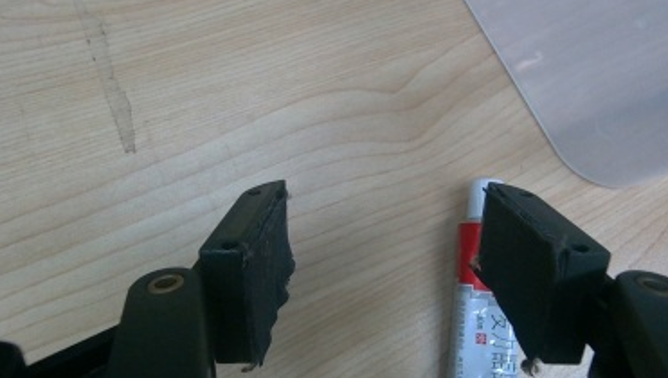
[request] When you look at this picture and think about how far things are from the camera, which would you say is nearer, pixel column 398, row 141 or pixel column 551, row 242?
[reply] pixel column 551, row 242
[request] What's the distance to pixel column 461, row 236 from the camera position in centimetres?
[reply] around 15.1 cm
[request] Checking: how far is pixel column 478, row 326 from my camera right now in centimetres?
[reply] around 13.9 cm
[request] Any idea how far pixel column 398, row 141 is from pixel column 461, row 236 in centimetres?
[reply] around 5.3 cm
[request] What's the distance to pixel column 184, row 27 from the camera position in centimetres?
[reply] around 19.7 cm
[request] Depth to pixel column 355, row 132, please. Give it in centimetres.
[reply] around 18.0 cm
